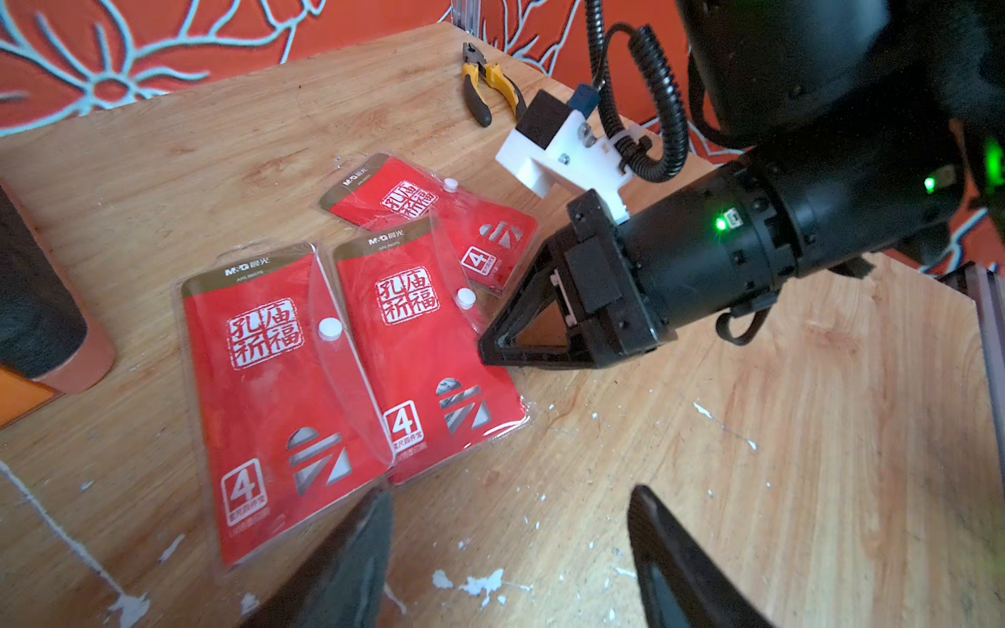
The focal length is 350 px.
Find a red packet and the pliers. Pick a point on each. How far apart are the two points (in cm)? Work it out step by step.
Red packet: pixel (448, 402), depth ≈ 19.6 cm
Pliers: pixel (476, 66), depth ≈ 42.1 cm
Gap in the image plane ≈ 31.7 cm
Depth gap = 42.1 - 19.6 = 22.5 cm
Straight-line distance = sqrt(gap in the image plane^2 + depth gap^2) = sqrt(31.7^2 + 22.5^2) = 38.9 cm
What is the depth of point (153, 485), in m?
0.167
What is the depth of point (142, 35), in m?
0.320
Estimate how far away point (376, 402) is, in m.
0.194
